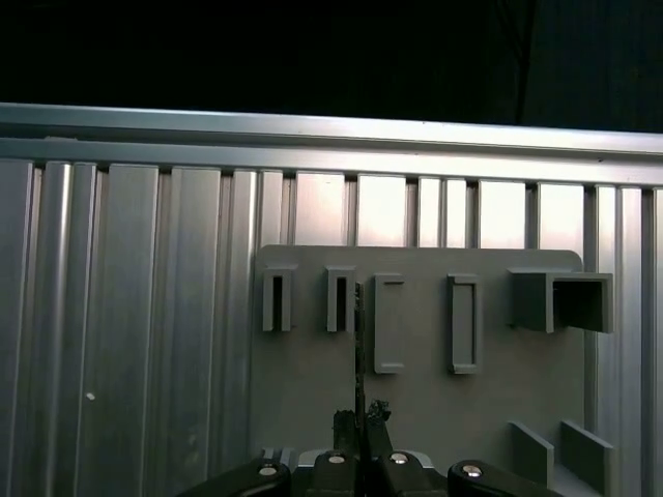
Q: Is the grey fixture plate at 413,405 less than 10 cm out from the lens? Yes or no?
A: No.
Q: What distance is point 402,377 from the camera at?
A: 25.2 cm.
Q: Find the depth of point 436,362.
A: 25.3 cm.
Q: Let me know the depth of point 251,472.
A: 10.8 cm.
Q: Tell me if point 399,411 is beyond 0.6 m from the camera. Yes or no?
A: No.
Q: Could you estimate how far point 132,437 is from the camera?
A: 25.2 cm.
